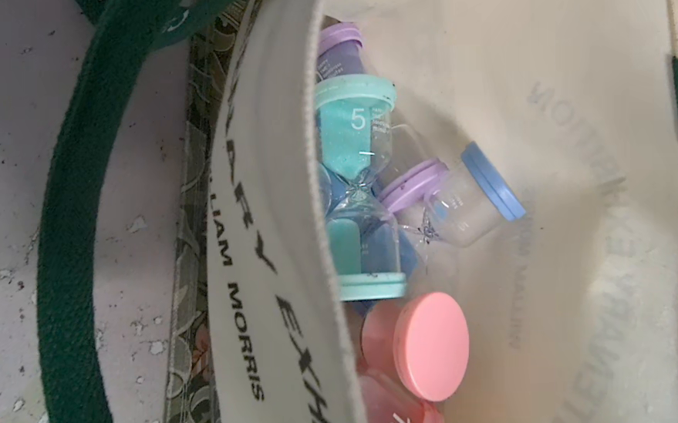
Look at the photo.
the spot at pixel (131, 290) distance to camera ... 26.8 cm
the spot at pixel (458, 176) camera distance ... 29.1 cm
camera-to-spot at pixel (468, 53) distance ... 26.6 cm
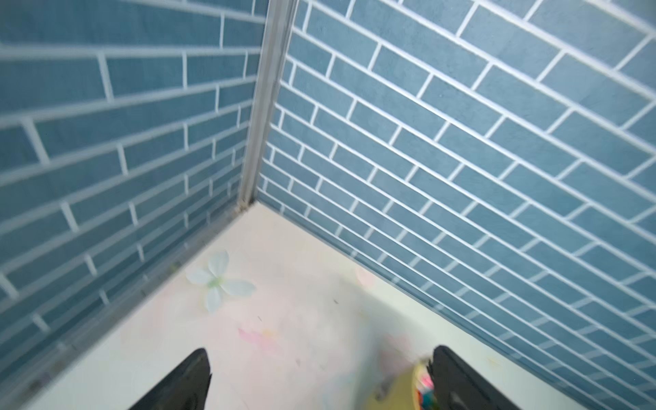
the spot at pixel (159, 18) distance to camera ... 22.6 cm
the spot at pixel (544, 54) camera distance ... 30.1 cm
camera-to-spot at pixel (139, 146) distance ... 27.7 cm
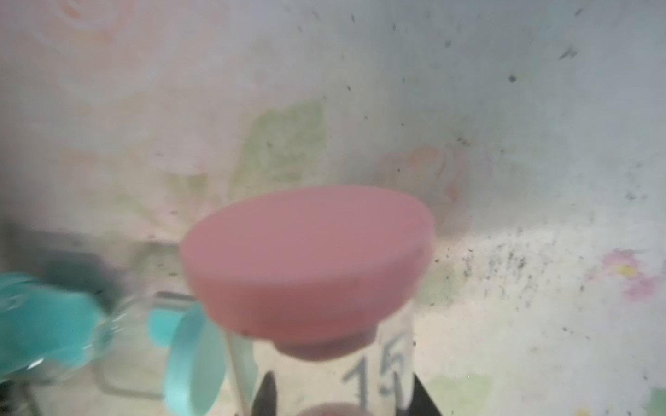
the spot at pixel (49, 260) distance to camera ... 14.3 cm
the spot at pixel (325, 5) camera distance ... 11.4 cm
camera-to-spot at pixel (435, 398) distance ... 15.5 cm
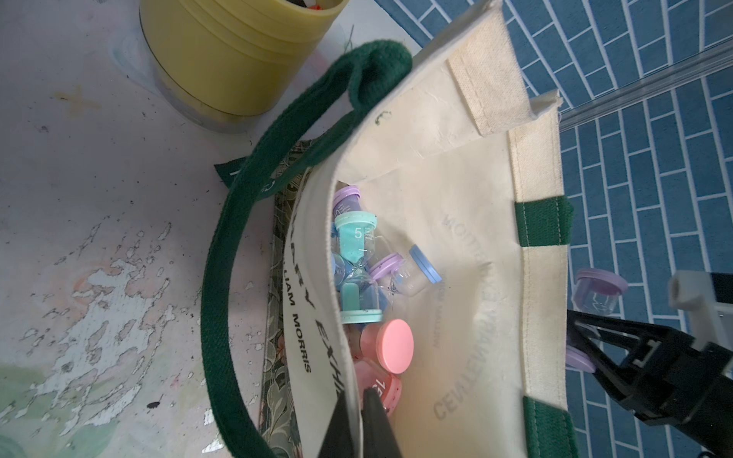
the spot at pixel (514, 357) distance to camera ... 22.6 cm
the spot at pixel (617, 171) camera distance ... 64.2 cm
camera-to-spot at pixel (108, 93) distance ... 21.0 cm
